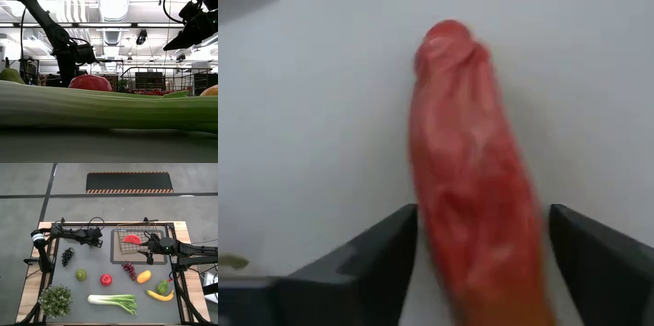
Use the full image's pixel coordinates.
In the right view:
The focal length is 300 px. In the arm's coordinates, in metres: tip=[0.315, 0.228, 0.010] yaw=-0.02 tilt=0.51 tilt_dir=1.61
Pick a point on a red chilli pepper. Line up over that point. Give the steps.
Red chilli pepper: at (471, 181)
Spot straight below the gripper: (485, 216)
Gap right in the image ≈ -0.005 m
Gap up in the image ≈ 0.010 m
Image right, in the arm's axes = (cos(yaw), sin(yaw)) = (cos(-0.02), sin(-0.02)) = (1.000, -0.020)
Image up, in the arm's axes = (-sin(yaw), cos(yaw)) = (0.020, 1.000)
Move = gap right × image right + gap up × image up = -0.005 × (1.000, -0.020) + 0.010 × (0.020, 1.000) = (-0.005, 0.010) m
New position = tip + move = (0.315, 0.228) + (-0.005, 0.010) = (0.310, 0.238) m
Distance to move = √((-0.005)² + 0.010²) = 0.011 m
Lined up before the move (within 0.02 m)? 0.011 < 0.02, so yes
